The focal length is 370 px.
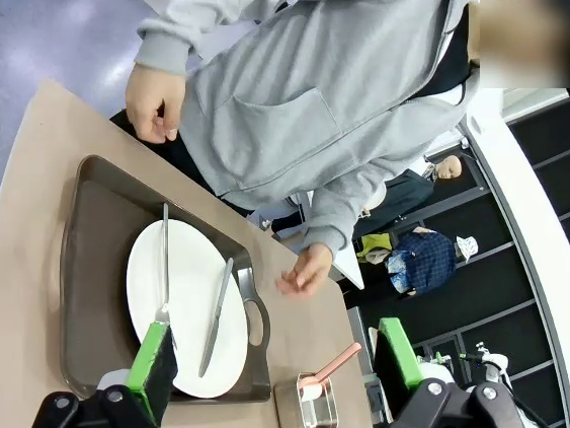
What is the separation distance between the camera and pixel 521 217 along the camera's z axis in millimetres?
3655

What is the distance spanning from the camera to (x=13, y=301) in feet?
0.878

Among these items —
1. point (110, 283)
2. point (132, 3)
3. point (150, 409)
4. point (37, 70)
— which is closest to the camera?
point (150, 409)

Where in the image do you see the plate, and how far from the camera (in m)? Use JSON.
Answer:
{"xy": [184, 304], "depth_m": 0.488}

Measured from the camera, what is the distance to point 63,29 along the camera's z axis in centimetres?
151.9

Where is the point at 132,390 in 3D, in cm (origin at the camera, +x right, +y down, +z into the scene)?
(-4.5, 5.2, 9.3)

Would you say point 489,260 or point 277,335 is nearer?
point 277,335

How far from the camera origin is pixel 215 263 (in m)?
0.587

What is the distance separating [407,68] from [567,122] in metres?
4.706

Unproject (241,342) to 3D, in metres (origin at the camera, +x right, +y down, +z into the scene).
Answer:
(-0.069, 0.204, 0.559)

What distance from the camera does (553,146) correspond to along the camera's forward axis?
364.4 cm

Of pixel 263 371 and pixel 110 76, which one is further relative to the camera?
pixel 110 76

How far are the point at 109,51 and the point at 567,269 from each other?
4.609 metres

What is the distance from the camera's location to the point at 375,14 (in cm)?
46.4

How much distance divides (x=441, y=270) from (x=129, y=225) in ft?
10.144

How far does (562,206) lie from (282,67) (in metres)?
4.304

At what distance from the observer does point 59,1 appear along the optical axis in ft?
4.998

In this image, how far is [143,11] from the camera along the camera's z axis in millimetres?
2389
